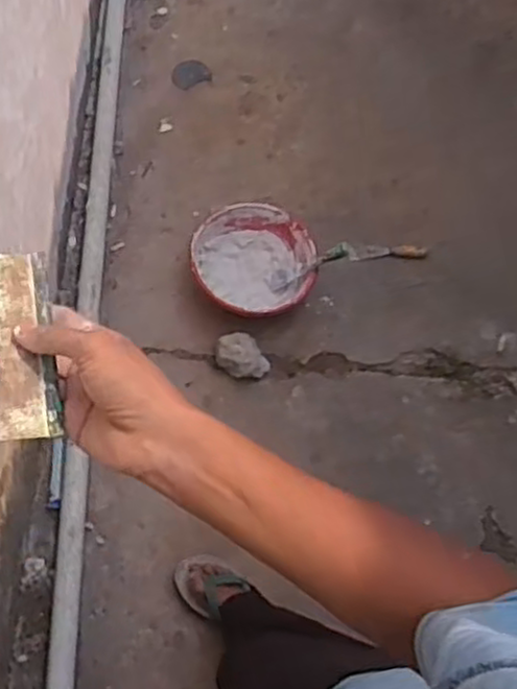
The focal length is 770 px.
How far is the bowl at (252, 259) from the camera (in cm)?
158.7
